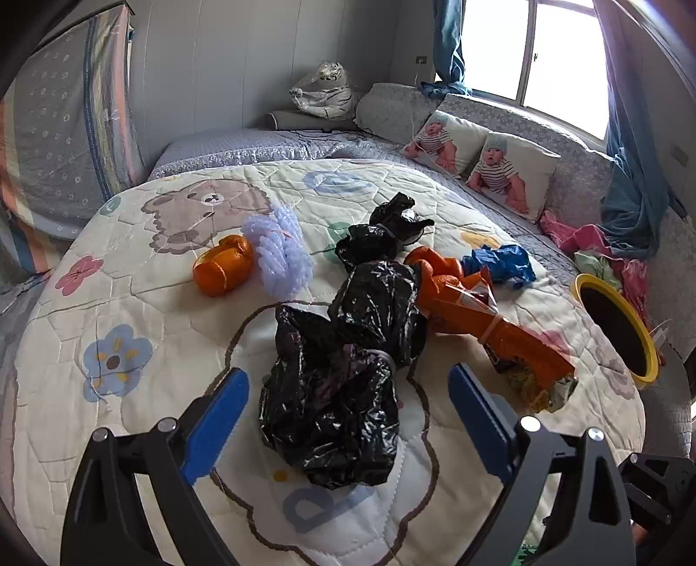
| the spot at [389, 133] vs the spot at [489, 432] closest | the spot at [489, 432] |
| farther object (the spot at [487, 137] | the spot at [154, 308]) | the spot at [487, 137] |
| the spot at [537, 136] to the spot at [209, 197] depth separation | 0.55 m |
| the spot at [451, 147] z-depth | 1.12 m |
